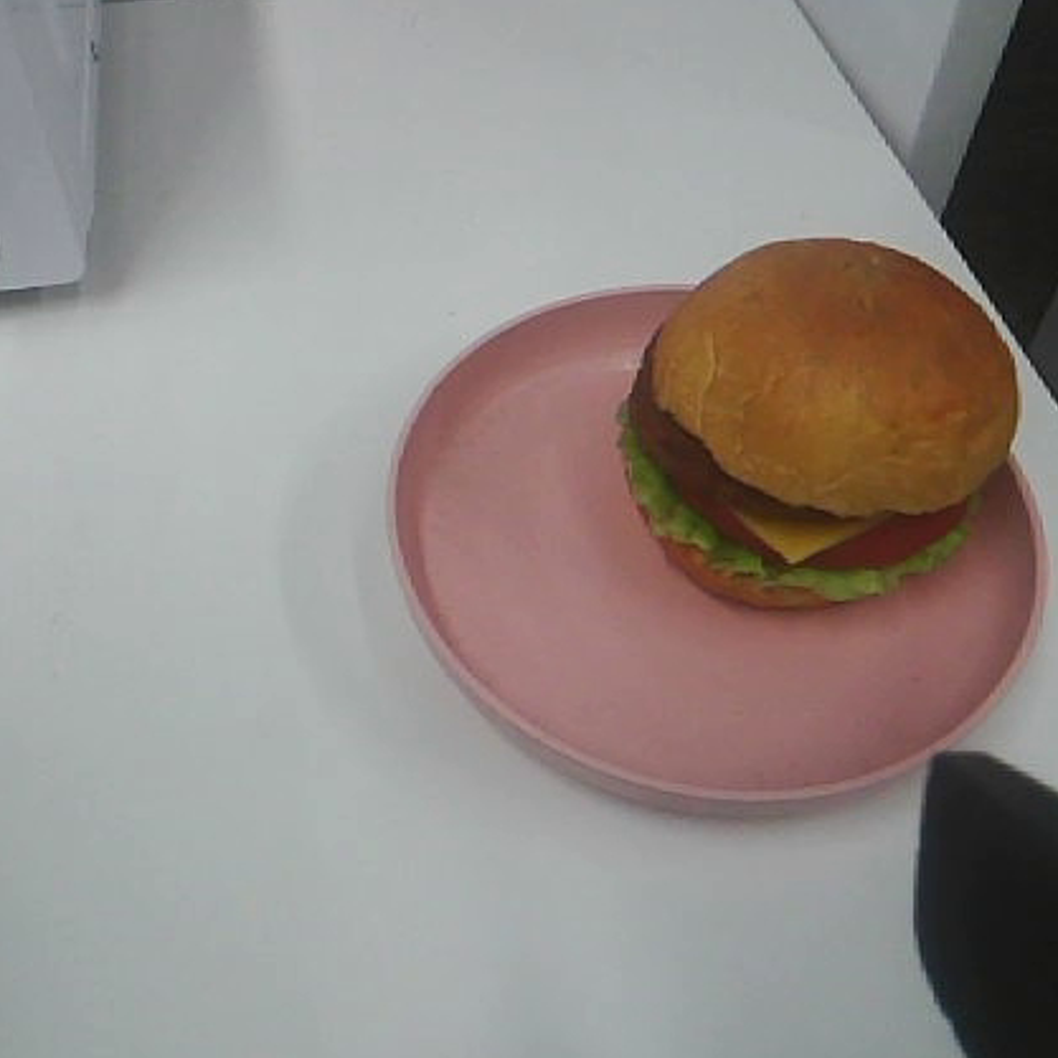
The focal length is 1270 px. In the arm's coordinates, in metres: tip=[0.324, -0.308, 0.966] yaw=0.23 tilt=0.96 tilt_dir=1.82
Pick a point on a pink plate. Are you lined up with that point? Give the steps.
Pink plate: pixel (549, 564)
Where the gripper would land if it went straight down: below the picture
Error right in the picture ≈ 0.044 m
Error up in the picture ≈ 0.186 m
Picture right, in the arm's axes = (cos(yaw), sin(yaw)) = (cos(0.23), sin(0.23)) = (0.974, 0.228)
Picture up, in the arm's axes = (-sin(yaw), cos(yaw)) = (-0.228, 0.974)
Move = error right * picture right + error up * picture up = 0.044 * (0.974, 0.228) + 0.186 * (-0.228, 0.974) = (0.000, 0.191) m
New position = tip + move = (0.324, -0.308) + (0.000, 0.191) = (0.324, -0.117) m
Distance to move = sqrt(0.000^2 + 0.191^2) = 0.191 m
Lined up (within 0.02 m)? 0.191 >= 0.02, so no
